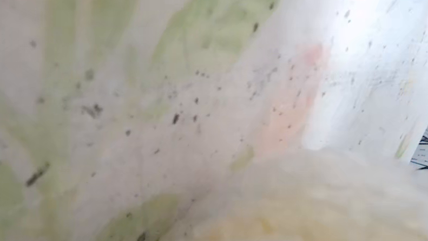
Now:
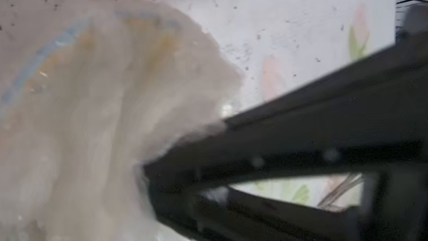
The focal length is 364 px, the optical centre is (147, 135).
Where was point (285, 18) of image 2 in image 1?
[381, 123]
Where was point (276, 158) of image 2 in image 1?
moved
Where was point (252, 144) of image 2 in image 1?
moved
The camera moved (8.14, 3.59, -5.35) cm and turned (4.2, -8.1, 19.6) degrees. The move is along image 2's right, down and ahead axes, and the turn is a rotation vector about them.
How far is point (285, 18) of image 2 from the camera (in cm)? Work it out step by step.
Match in image 1: (381, 123)
Lens distortion: small, but non-square pixels can throw off triangulation
Depth by eye: about 28.7 cm
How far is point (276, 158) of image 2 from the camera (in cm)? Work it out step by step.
Match in image 1: it moved, so can't triangulate
Depth by eye: about 9.0 cm
